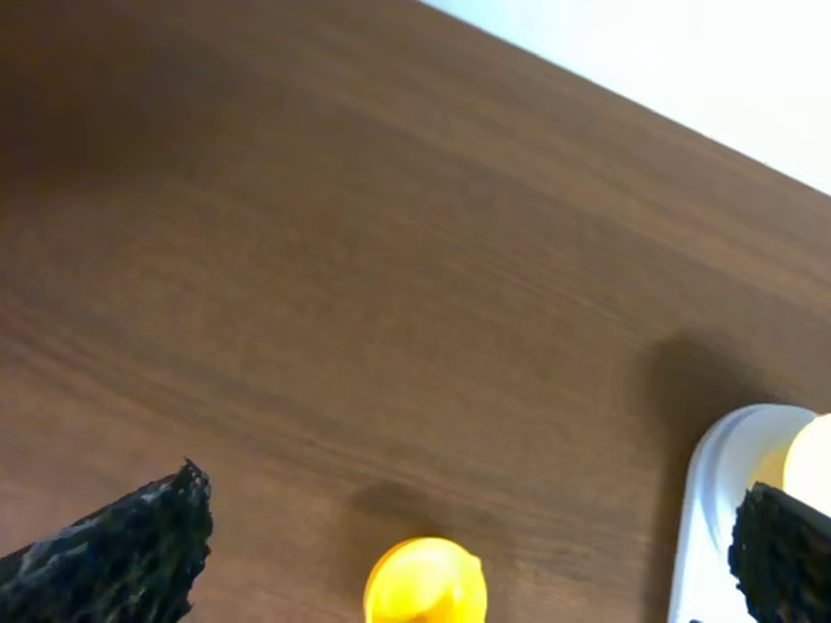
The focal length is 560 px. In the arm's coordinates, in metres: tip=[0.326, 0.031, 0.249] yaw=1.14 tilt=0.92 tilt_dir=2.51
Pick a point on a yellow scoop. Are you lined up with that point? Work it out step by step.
Yellow scoop: at (425, 585)
Spot straight below the gripper: (366, 553)
Offset right in the picture ≈ 0.033 m
Offset up in the picture ≈ -0.017 m
Picture right, in the arm's axes = (cos(yaw), sin(yaw)) = (cos(1.14), sin(1.14)) = (0.418, 0.909)
Picture up, in the arm's axes = (-sin(yaw), cos(yaw)) = (-0.909, 0.418)
Move = offset right · picture right + offset up · picture up = 0.033 · (0.418, 0.909) + (-0.017) · (-0.909, 0.418) = (0.029, 0.023) m
Target = tip + move = (0.326, 0.031) + (0.029, 0.023) = (0.355, 0.054) m
Distance to move = √(0.029² + 0.023²) = 0.037 m
Lined up (within 0.02 m)? 0.037 ≥ 0.02, so no
